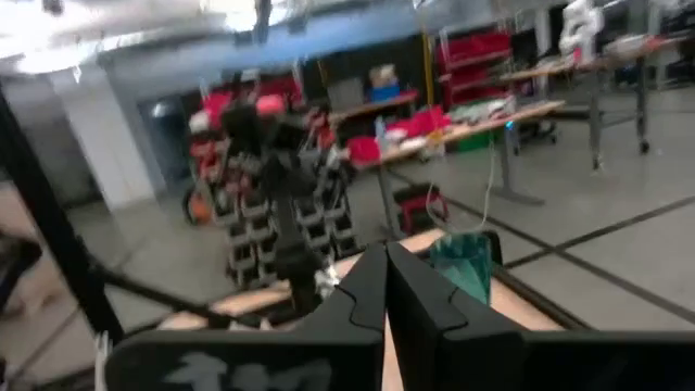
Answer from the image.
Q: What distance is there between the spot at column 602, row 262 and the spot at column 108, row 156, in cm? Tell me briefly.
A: Estimated: 578 cm.
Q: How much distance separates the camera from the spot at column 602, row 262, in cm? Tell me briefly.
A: Approximately 203 cm.
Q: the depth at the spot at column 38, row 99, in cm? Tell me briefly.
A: The spot at column 38, row 99 sits about 464 cm away.
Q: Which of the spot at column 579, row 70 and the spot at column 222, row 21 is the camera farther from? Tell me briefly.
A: My answer is the spot at column 222, row 21.
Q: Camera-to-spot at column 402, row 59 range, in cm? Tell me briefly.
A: Depth: 504 cm.
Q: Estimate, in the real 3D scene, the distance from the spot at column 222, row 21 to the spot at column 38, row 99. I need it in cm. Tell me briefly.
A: It's about 267 cm.
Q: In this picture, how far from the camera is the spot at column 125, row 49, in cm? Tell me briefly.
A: Close to 456 cm.
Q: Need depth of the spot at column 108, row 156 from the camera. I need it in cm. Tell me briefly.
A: Close to 494 cm.
